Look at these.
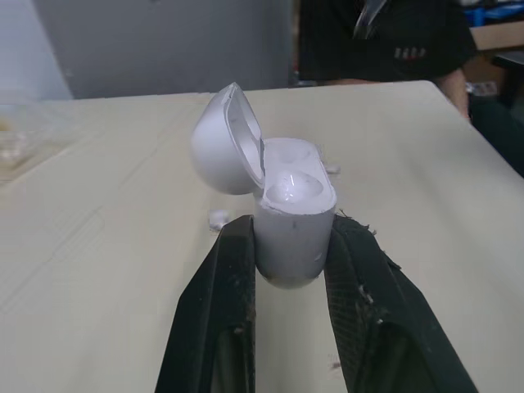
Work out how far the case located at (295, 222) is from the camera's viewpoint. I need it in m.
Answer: 0.074 metres.
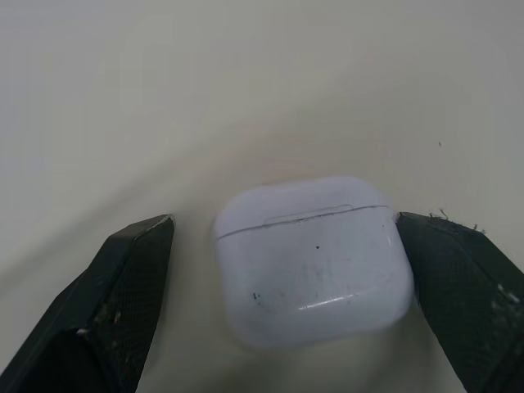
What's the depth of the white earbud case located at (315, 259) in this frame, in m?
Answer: 0.082 metres.
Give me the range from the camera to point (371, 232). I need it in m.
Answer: 0.087 metres.
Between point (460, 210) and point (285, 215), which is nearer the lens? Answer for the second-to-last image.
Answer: Point (285, 215).
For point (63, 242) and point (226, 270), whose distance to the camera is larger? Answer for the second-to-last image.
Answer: Point (63, 242).
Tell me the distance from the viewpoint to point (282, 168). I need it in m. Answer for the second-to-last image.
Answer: 0.085 metres.
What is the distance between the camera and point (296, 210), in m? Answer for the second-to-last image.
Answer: 0.074 metres.
